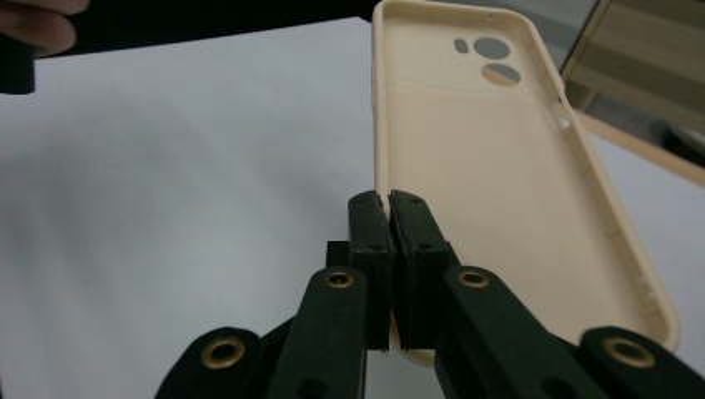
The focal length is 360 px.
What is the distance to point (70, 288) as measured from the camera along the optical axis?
192mm

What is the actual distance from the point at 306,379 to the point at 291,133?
0.290 meters

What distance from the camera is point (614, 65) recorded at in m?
1.212

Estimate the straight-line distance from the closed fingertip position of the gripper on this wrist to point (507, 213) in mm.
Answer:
80

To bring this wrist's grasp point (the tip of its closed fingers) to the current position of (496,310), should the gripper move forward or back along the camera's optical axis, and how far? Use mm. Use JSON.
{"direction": "back", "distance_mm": 52}

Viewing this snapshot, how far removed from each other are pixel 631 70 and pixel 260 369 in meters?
1.534

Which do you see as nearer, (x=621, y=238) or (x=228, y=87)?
(x=621, y=238)

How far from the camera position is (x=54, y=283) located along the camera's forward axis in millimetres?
193

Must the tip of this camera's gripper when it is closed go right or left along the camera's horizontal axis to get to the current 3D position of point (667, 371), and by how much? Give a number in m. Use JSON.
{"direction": "right", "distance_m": 0.036}

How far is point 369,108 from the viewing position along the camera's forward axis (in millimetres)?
374

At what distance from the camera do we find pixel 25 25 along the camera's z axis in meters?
0.160

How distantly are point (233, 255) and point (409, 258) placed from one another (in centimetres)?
16.5

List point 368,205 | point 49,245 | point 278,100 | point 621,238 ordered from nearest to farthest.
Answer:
point 368,205 → point 621,238 → point 49,245 → point 278,100

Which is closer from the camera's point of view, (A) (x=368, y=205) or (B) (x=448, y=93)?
(A) (x=368, y=205)

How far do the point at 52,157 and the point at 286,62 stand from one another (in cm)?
25.8

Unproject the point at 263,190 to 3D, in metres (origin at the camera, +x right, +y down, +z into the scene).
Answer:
(-0.064, -0.006, 0.263)

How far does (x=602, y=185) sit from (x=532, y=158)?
3.4 centimetres

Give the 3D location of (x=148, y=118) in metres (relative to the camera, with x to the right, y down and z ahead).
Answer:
(-0.177, -0.070, 0.313)

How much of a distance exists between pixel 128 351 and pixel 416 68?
215mm

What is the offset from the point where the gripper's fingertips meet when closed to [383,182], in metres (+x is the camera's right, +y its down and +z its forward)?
(0.002, -0.012, 0.008)

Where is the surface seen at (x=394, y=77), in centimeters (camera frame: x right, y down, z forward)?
(2.5, -7.1, 21.1)

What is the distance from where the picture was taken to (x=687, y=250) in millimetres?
273

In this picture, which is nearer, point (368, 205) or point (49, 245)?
point (368, 205)

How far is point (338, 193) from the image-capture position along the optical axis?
0.890 feet

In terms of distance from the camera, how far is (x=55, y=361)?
16.5 cm

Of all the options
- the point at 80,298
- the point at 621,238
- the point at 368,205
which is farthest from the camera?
the point at 80,298

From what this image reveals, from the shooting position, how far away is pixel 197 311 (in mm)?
190
